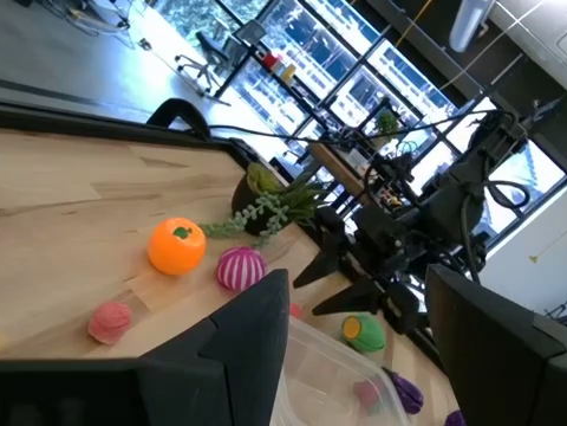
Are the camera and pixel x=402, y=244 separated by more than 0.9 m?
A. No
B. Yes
A
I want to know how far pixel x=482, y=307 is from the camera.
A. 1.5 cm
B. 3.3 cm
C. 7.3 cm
C
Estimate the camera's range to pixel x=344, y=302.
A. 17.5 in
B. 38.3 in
A
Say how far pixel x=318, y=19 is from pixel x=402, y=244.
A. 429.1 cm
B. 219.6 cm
A
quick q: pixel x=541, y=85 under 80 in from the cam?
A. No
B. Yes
A
